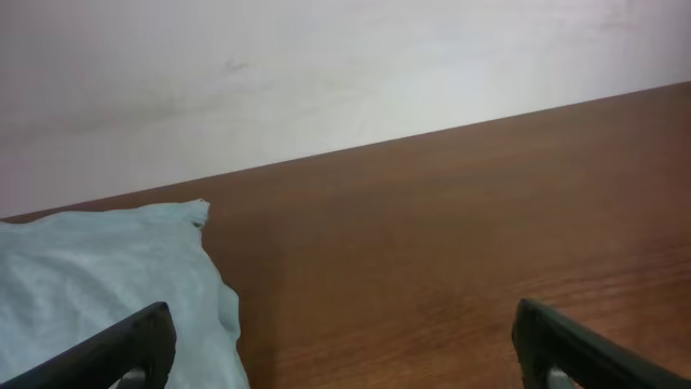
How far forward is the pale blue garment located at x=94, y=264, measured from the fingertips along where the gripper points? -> 4.5 in
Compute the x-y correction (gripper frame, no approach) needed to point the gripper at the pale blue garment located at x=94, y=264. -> 6.5 in to the left and 2.8 in down
